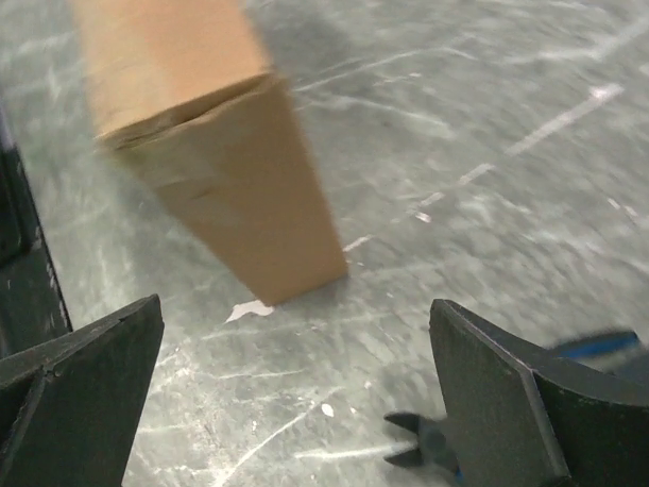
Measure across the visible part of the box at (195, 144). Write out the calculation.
True span ≈ 6.0 cm
Endpoints: (127, 168), (292, 111)
Span in pixels = √((292 - 127)² + (168 - 111)²) = 175 px
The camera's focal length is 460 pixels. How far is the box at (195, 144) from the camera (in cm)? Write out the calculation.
Distance from the camera = focal length · true span / span in pixels = 460 · 6.0 / 175 = 15.8 cm
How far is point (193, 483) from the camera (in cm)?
27.5
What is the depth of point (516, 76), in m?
0.35
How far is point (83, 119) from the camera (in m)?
0.41
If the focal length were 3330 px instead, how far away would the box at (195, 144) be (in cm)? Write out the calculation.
Distance from the camera = focal length · true span / span in pixels = 3330 · 6.0 / 175 = 114.2 cm
